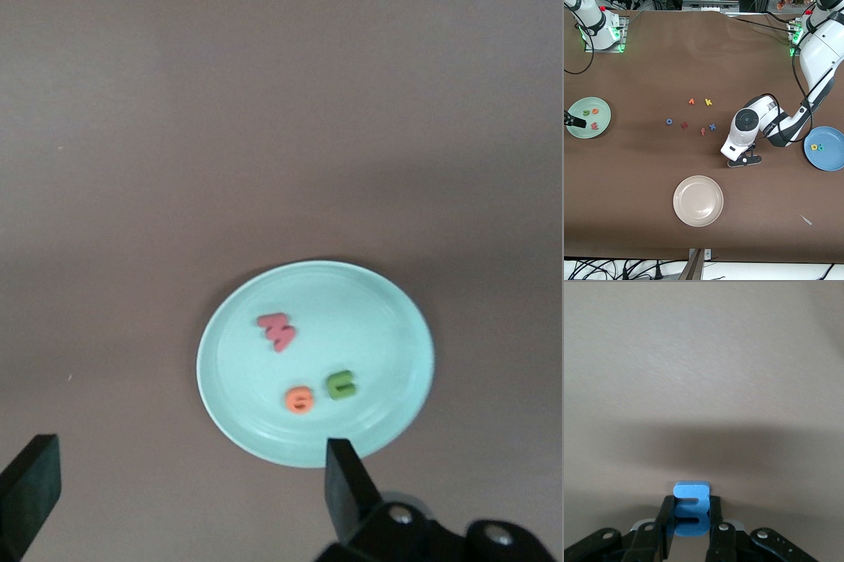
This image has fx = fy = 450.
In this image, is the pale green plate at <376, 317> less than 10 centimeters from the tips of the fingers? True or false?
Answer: false
